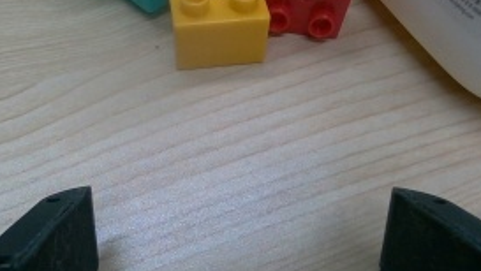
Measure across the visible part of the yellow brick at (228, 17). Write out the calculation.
Actual span ≈ 3.1 cm
Opposite edges: (173, 23), (268, 14)
Span in pixels = √((268 − 173)² + (23 − 14)²) = 95 px
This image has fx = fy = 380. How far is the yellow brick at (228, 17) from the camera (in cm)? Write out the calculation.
Depth = focal length × actual span / span in pixels = 380 × 3.1 / 95 = 12.4 cm
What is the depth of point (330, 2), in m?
0.132
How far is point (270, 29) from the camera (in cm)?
14.1
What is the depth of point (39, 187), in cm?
11.4
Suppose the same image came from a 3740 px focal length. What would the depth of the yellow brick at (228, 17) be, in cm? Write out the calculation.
Depth = focal length × actual span / span in pixels = 3740 × 3.1 / 95 = 122.0 cm
